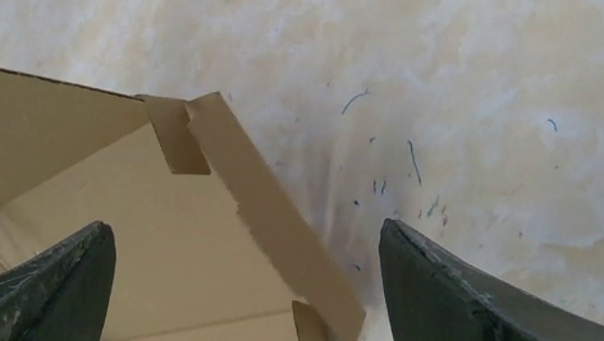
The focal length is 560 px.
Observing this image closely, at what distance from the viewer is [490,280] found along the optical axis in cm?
10.6

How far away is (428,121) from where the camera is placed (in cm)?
28.6

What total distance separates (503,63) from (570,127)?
0.045 m

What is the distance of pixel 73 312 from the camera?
0.364ft

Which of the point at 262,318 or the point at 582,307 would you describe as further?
the point at 262,318

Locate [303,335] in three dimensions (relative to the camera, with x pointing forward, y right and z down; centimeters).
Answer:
(28.6, 0.0, 8.4)

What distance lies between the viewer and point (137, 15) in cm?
49.1

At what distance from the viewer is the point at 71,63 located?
21.84 inches

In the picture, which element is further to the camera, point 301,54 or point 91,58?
point 91,58

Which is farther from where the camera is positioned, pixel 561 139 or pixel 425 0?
pixel 425 0

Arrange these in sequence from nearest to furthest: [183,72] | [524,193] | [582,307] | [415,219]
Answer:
[582,307], [524,193], [415,219], [183,72]

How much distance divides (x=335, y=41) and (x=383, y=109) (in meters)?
0.060

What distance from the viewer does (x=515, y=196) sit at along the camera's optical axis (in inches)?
9.90

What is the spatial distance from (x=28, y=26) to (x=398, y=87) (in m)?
0.539

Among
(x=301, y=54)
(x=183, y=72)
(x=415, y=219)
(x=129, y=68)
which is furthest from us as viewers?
(x=129, y=68)

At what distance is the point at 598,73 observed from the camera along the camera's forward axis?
0.241 metres

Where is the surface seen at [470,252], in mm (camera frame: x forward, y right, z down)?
(258, 76, 37)

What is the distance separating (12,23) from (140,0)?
0.300m

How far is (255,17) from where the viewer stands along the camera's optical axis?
388 millimetres

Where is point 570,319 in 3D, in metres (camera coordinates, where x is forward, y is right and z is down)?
(0.090, 0.042, 0.023)

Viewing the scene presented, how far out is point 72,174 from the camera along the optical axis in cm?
27.5

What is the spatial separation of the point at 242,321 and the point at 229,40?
0.203m

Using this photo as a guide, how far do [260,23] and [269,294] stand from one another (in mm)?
192
